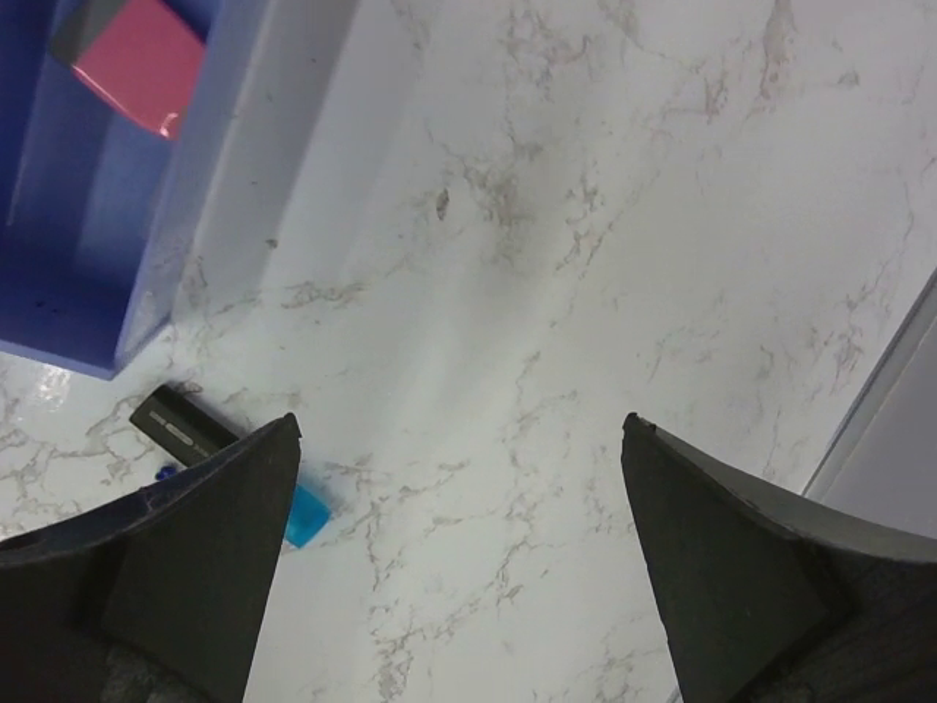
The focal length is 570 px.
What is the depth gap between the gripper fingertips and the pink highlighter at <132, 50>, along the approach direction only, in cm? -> 14.2
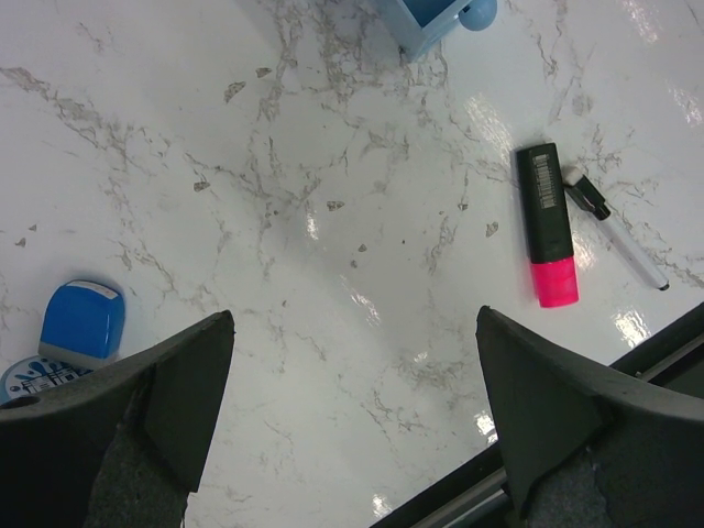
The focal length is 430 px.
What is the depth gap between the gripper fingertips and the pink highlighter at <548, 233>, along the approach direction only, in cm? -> 10.7
